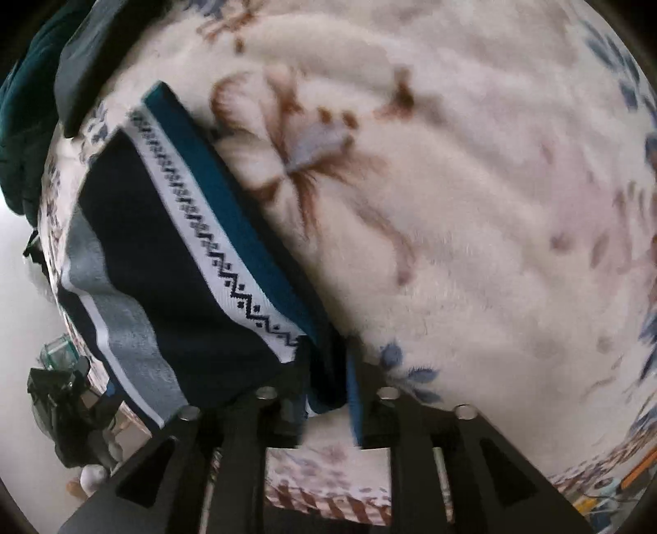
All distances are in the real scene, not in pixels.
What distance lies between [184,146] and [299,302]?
0.10 metres

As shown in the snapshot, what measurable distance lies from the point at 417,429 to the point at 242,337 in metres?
0.09

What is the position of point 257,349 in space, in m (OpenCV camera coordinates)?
(-0.035, 0.034, 0.115)

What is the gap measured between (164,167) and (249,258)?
0.244 ft

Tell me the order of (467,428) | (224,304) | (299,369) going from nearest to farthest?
(467,428) → (299,369) → (224,304)

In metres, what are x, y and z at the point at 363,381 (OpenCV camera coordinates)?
(0.011, 0.032, 0.074)

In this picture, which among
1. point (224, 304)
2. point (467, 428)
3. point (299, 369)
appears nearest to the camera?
point (467, 428)

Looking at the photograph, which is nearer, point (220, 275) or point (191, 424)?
point (191, 424)

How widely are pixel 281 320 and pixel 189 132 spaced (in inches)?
4.39

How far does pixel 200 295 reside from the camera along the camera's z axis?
114 millimetres

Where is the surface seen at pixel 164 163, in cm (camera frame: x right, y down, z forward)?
(-8.9, -6.3, 10.4)

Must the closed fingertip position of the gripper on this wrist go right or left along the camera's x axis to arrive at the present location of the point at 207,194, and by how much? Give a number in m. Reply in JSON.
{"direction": "left", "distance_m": 0.061}

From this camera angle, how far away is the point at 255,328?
113 mm

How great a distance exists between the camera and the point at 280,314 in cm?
10.9

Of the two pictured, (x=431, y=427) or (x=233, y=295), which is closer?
(x=431, y=427)

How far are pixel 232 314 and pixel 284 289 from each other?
0.097ft

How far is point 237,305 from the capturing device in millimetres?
110

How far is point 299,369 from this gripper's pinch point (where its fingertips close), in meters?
0.05

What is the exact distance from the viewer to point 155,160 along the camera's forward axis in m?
0.10

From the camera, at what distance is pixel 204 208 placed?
0.353 ft

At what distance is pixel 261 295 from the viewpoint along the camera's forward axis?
108 mm

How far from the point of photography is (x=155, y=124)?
0.329 feet

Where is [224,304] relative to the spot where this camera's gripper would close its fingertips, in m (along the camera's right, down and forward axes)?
(-0.051, -0.025, -0.018)

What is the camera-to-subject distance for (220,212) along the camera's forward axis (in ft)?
0.35

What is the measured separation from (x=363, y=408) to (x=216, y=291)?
0.09 metres

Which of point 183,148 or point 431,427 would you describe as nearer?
point 431,427
